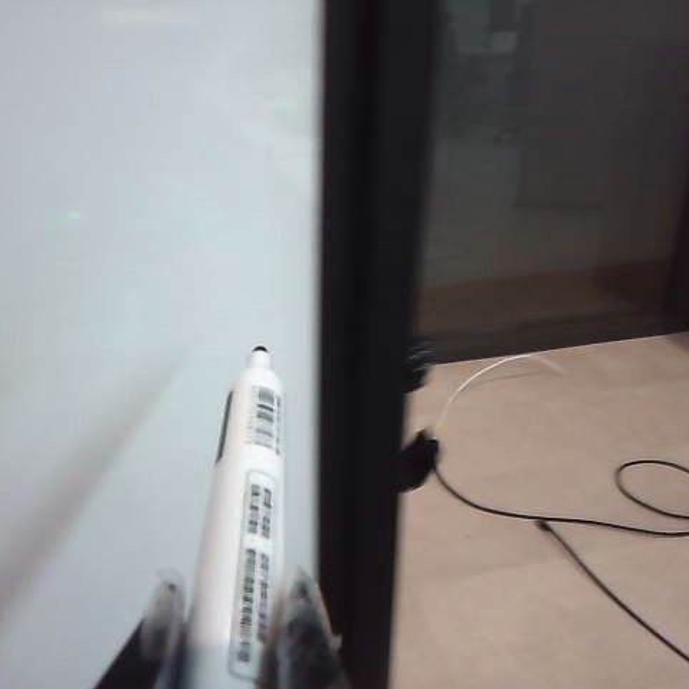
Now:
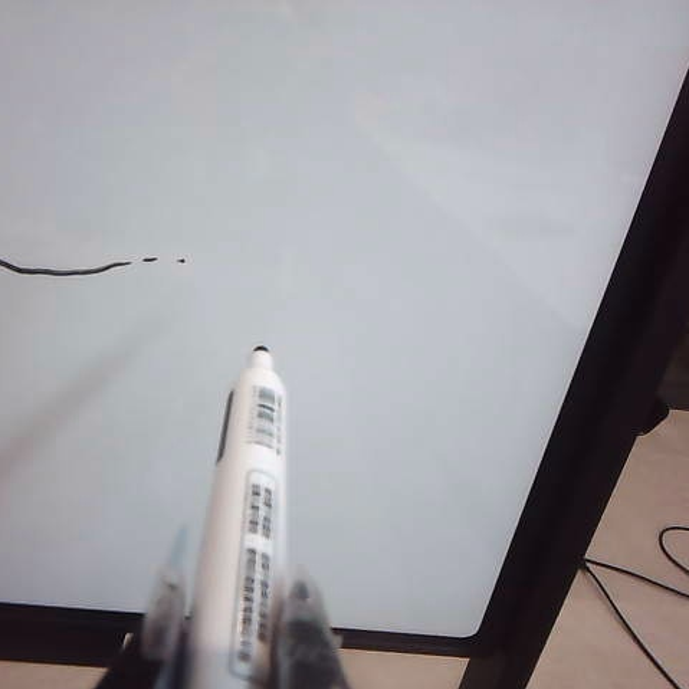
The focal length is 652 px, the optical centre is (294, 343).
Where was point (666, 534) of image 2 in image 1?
[623, 472]
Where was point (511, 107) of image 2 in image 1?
[107, 176]
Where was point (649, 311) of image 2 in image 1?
[358, 367]
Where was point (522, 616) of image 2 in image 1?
out of view
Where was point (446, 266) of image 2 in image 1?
[109, 368]
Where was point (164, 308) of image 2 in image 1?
out of view
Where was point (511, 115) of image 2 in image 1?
[111, 186]
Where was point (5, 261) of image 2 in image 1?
out of view
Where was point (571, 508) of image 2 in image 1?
[358, 589]
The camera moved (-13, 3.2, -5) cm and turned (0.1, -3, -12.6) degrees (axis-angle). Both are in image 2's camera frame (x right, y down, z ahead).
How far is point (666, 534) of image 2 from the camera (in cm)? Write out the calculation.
Same point in image 1: (623, 472)
Lens distortion: small
Corrected for the turn = (623, 472) rotated by (-0.1, 3, 12.6) degrees = (629, 551)
Shift in x = 629 - 666 = -37 px
Pixels from centre = 629 - 294 = 335 px
Depth = (focal length * move right - pixels from centre * move ahead) / shift = (652 * (-13) - 335 * (-5)) / (-37) = (-8476 - (-1675)) / (-37) = -6801 / (-37) = 183.8 cm
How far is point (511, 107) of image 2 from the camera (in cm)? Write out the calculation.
Same point in image 1: (107, 176)
Lens distortion: small
Corrected for the turn = (107, 176) rotated by (-0.1, 3, 12.6) degrees = (183, 147)
Shift in x = 183 - 511 = -328 px
Pixels from centre = 183 - 294 = -111 px
Depth = (focal length * move right - pixels from centre * move ahead) / shift = (652 * (-13) - (-111) * (-5)) / (-328) = (-8476 - 555) / (-328) = -9031 / (-328) = 27.5 cm
